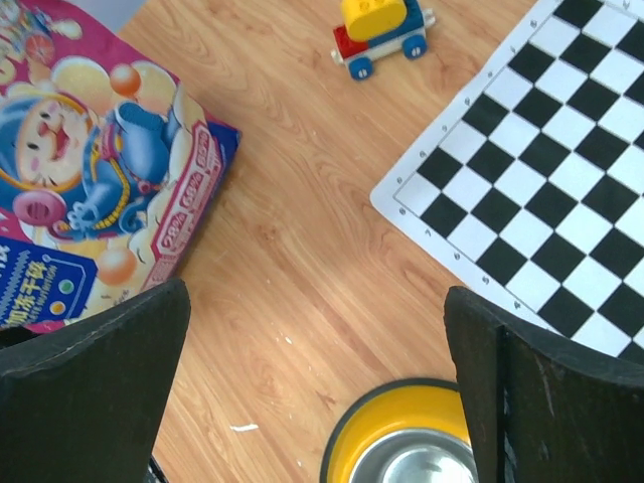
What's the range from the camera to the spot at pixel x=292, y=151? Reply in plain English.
The camera is 52.0 cm from the spot at pixel x=292, y=151.
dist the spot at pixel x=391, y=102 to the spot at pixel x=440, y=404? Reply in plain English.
About 32.7 cm, straight-line.
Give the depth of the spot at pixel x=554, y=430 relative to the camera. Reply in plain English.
About 7.4 cm.
